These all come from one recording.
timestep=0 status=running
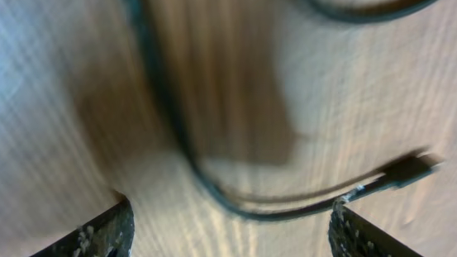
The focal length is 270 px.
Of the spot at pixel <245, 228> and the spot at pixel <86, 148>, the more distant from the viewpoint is the spot at pixel <245, 228>.
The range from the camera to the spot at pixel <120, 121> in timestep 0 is 0.078 m.
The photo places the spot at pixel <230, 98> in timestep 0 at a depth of 0.085 m.
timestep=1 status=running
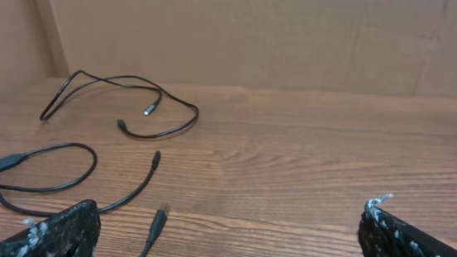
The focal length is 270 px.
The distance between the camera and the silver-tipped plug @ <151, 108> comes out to 0.514 m.
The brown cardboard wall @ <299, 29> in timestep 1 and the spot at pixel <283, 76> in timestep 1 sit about 0.104 m from each other.
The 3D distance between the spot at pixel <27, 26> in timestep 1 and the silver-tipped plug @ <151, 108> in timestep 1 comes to 0.386 m.
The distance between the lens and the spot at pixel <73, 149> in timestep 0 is 0.079 m.
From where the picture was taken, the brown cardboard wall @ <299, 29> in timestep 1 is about 0.544 m away.
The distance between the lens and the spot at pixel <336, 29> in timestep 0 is 0.083 m.
